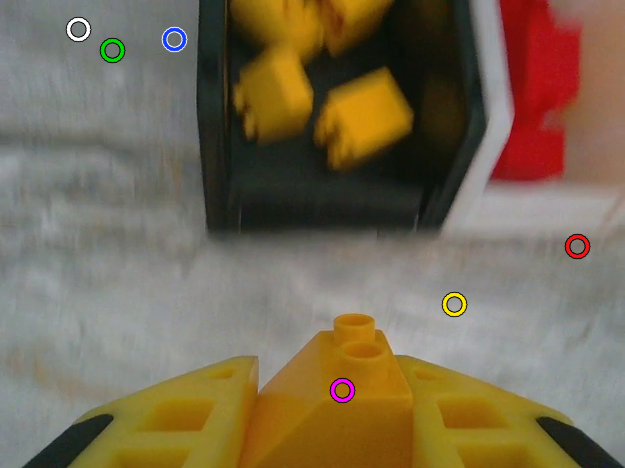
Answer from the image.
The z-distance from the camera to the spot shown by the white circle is 21 centimetres.
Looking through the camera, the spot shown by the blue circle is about 22 centimetres away.
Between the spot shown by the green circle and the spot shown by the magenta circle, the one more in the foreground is the spot shown by the magenta circle.
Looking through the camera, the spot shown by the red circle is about 26 centimetres away.
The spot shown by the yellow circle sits 23 centimetres from the camera.
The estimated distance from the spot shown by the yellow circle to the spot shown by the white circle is 27 centimetres.
